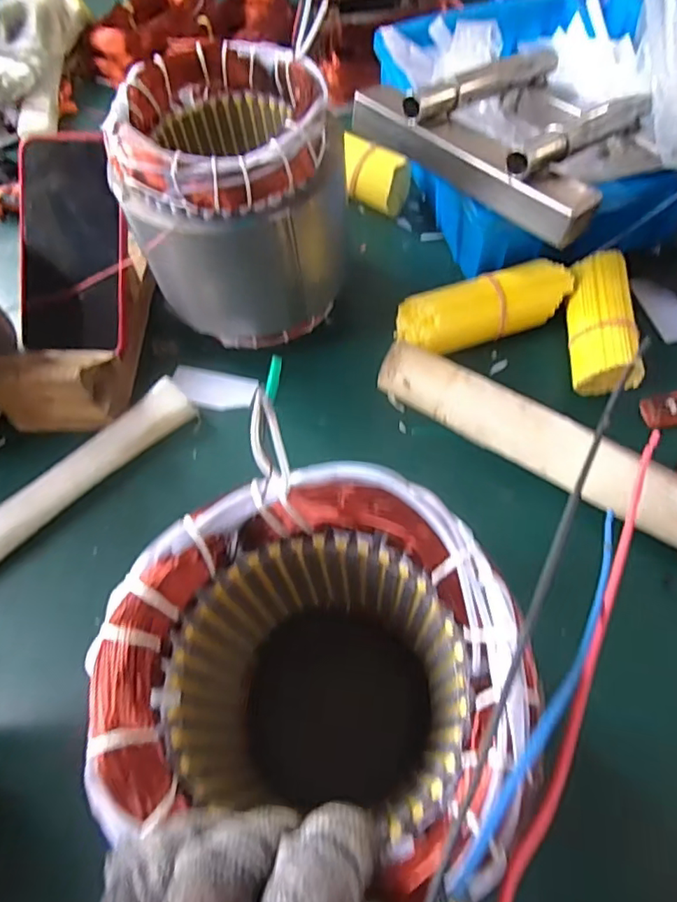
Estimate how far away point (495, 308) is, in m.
0.419
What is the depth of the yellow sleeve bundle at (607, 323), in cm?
42.4
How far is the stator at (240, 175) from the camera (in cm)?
41.5
